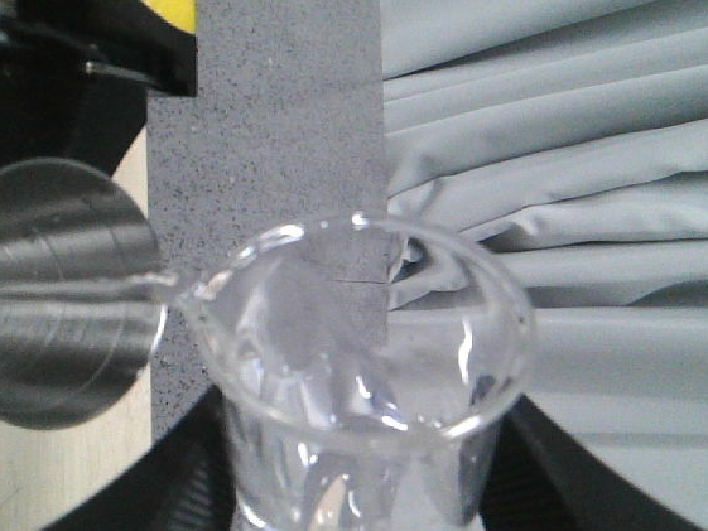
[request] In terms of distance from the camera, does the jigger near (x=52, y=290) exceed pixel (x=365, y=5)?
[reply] No.
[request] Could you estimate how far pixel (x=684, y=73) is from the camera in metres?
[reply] 0.480m.
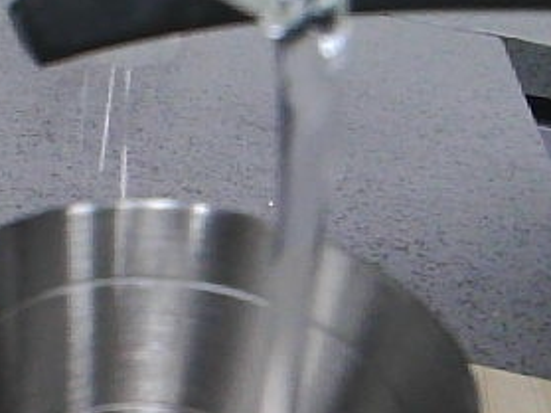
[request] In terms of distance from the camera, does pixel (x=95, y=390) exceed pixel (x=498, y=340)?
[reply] No.
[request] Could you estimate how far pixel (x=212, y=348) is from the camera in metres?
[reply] 0.106m.
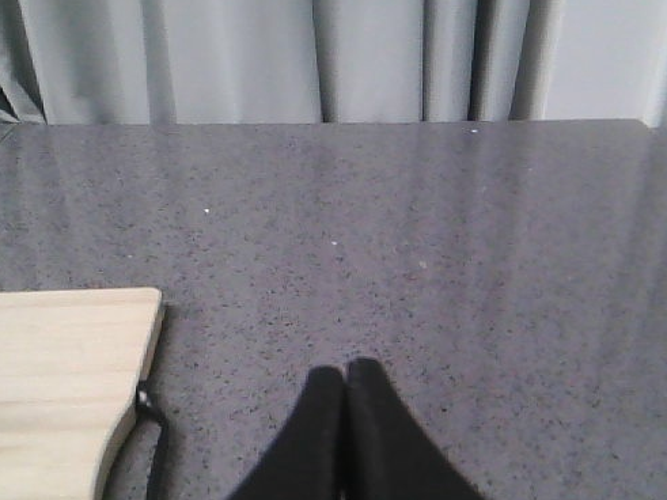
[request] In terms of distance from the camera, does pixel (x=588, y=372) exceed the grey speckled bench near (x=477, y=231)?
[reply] No.
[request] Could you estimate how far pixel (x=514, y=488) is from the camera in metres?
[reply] 0.324m.
